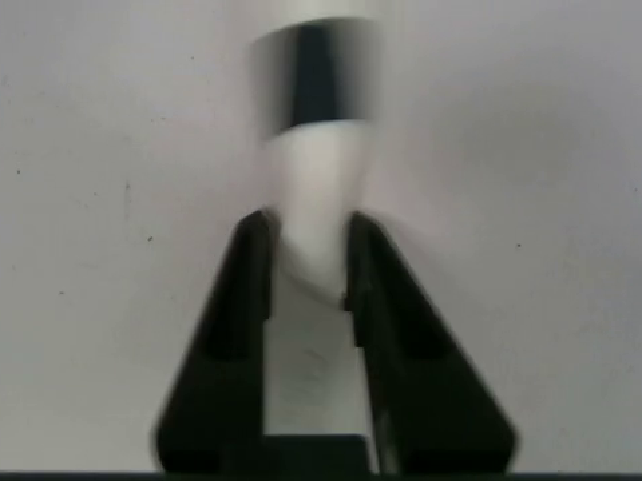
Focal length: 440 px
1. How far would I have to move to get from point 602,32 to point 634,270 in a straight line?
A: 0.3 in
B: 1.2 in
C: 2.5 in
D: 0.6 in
C
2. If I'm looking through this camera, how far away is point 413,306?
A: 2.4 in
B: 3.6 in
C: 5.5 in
B
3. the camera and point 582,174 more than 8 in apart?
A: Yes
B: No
B
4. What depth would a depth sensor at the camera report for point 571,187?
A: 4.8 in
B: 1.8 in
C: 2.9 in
A
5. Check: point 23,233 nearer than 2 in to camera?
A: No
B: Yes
A
